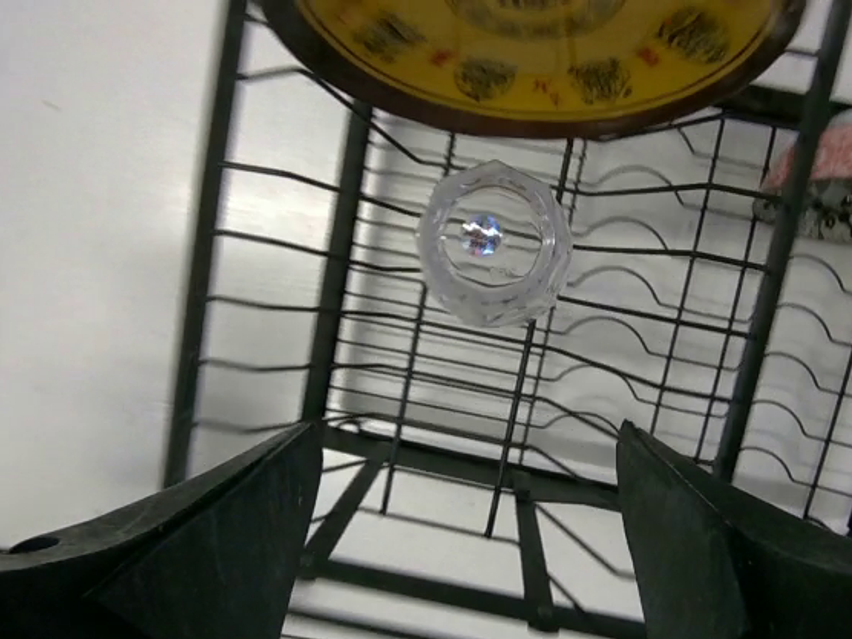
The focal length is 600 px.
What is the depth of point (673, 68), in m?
0.20
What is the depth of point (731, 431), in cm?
21.4
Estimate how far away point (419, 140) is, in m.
0.43
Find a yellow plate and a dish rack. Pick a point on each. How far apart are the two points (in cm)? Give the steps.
Yellow plate: pixel (491, 68), depth ≈ 22.1 cm
Dish rack: pixel (276, 351), depth ≈ 46.9 cm
Difference across the image ≈ 19.3 cm
Depth difference = 46.9 - 22.1 = 24.8 cm
Total distance = sqrt(difference across the image^2 + depth difference^2) = sqrt(19.3^2 + 24.8^2) = 31.4 cm
